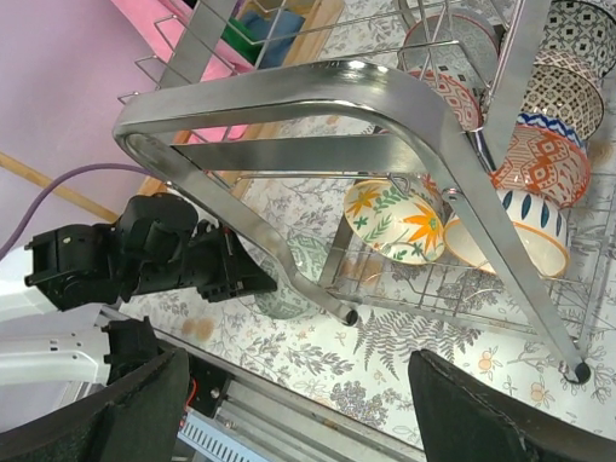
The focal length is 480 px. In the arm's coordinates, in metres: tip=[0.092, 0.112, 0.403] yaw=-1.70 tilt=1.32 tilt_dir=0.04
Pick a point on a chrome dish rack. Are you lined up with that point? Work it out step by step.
Chrome dish rack: pixel (554, 311)
Where the gripper would land if lowered straight down: (534, 423)
Error right in the image ≈ 0.053 m
Error up in the image ≈ 0.061 m
Image right, in the arm's axes = (cos(yaw), sin(yaw)) = (cos(-1.70), sin(-1.70)) = (-0.129, -0.992)
Image up, in the arm's axes = (-sin(yaw), cos(yaw)) = (0.992, -0.129)
Move = error right · image right + error up · image up = 0.053 · (-0.129, -0.992) + 0.061 · (0.992, -0.129) = (0.054, -0.060) m
New position = tip + move = (0.092, 0.112) + (0.054, -0.060) = (0.146, 0.052) m
Length of the move = √(0.054² + (-0.060)²) = 0.081 m
Lined up (within 0.02 m)? 0.081 ≥ 0.02, so no
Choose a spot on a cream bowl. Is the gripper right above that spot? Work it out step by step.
Cream bowl: pixel (535, 217)
Where the gripper would land if lowered straight down: (534, 423)
Error right in the image ≈ 0.049 m
Error up in the image ≈ 0.156 m
Image right, in the arm's axes = (cos(yaw), sin(yaw)) = (cos(-1.70), sin(-1.70)) = (-0.129, -0.992)
Image up, in the arm's axes = (-sin(yaw), cos(yaw)) = (0.992, -0.129)
Move = error right · image right + error up · image up = 0.049 · (-0.129, -0.992) + 0.156 · (0.992, -0.129) = (0.148, -0.069) m
New position = tip + move = (0.092, 0.112) + (0.148, -0.069) = (0.240, 0.043) m
Length of the move = √(0.148² + (-0.069)²) = 0.163 m
Lined up (within 0.02 m)? 0.163 ≥ 0.02, so no
